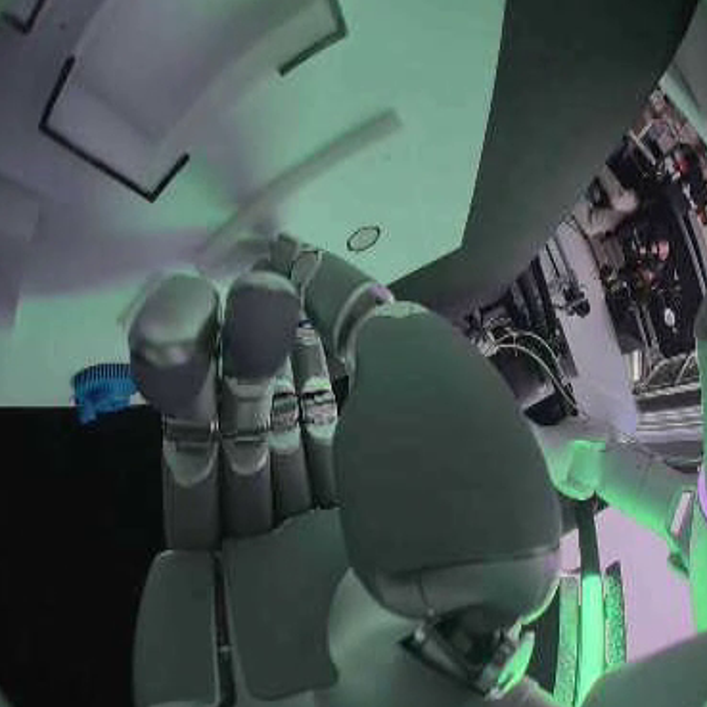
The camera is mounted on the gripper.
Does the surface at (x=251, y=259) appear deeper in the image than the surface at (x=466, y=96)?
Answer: yes
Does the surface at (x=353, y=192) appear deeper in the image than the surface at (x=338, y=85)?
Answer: yes
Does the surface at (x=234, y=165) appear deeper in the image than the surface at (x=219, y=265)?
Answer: no
